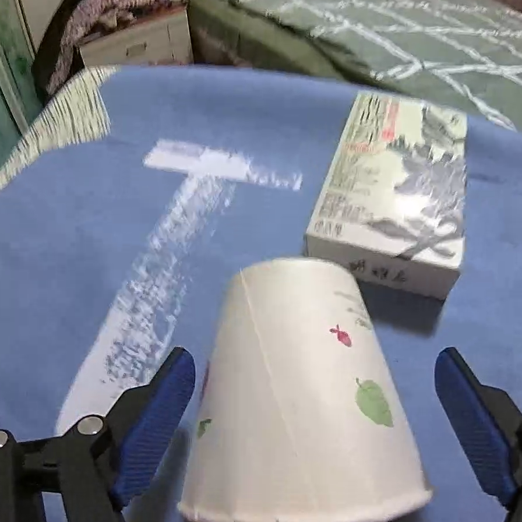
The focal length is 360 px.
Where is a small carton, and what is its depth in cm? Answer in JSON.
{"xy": [387, 217], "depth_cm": 16.3}
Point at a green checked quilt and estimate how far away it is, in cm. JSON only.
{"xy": [393, 27], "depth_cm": 96.1}
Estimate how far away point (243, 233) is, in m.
0.198
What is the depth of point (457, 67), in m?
0.769
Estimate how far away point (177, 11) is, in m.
1.397
